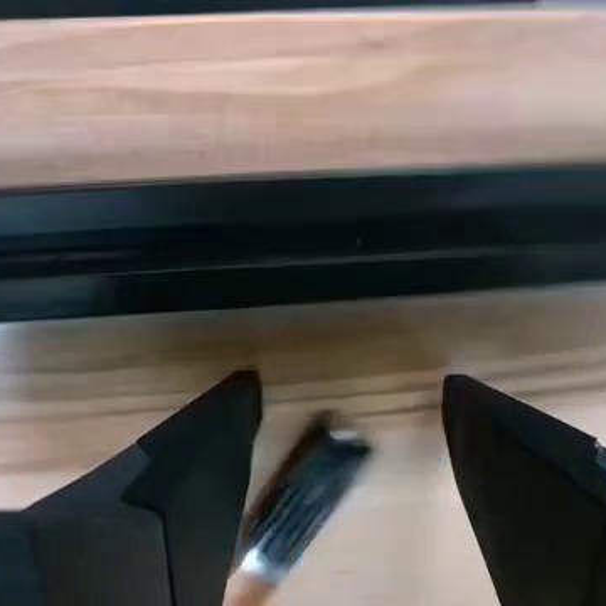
How wide does the hand have to open to take the loose dark battery?

1.4 centimeters

Let me know the depth of the black rail.

8.0 centimeters

i need the depth for the loose dark battery

10.7 centimeters

